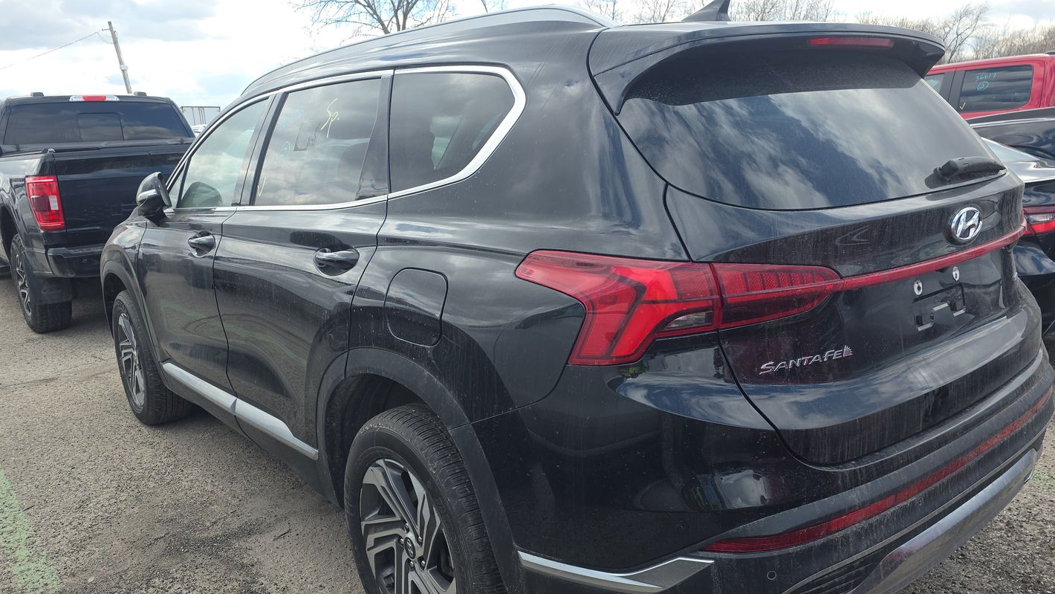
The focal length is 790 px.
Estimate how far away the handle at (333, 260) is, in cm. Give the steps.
Edges: (313, 259), (358, 260)
Actual span ~ 11.6 cm
Span in pixels = sqrt((358 - 313)**2 + (260 - 259)**2) = 45 px
Distance from the camera = focal length * actual span / span in pixels = 790 * 11.6 / 45 = 203.6 cm
